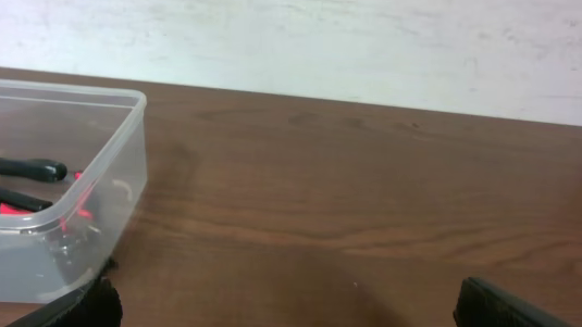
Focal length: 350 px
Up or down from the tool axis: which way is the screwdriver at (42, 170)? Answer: down
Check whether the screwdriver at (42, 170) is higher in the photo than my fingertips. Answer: yes
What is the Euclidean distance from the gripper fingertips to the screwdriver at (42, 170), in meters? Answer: 0.362 m
